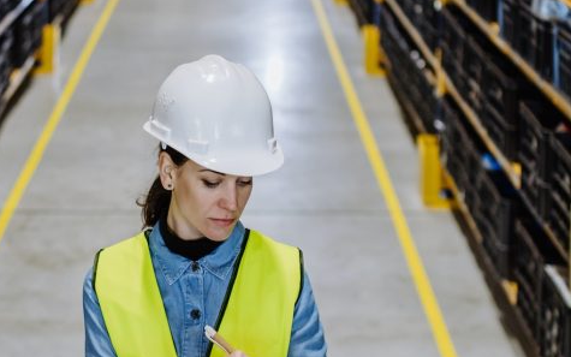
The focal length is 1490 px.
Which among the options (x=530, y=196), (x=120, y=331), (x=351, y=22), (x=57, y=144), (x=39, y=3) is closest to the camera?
(x=120, y=331)

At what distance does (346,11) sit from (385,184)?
24.7 feet

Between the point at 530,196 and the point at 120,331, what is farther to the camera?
the point at 530,196

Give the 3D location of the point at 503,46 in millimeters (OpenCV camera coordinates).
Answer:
(1101, -669, 7613)

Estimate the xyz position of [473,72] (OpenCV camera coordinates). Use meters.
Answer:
(1.06, -0.60, 8.47)

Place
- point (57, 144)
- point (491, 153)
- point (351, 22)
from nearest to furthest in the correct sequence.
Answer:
point (491, 153), point (57, 144), point (351, 22)

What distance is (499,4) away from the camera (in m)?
7.71

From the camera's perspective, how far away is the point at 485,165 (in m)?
8.06

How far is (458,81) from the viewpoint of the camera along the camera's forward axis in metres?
8.97

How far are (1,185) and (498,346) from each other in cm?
404

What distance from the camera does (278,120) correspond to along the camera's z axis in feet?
39.8

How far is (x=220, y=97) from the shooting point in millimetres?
2817

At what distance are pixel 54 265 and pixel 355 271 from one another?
1689 mm

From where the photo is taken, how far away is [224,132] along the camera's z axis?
281cm

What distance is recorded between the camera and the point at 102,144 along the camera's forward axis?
434 inches

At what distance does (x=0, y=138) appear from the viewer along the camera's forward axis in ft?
36.4

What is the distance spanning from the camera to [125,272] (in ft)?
9.41

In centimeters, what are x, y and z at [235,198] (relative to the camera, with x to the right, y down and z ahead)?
(-10, 4, 281)

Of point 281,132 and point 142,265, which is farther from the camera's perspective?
point 281,132

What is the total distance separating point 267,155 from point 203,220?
0.17m

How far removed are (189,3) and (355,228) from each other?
29.3 feet

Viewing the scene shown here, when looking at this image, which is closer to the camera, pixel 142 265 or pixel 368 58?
pixel 142 265

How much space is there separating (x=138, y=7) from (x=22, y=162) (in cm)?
701
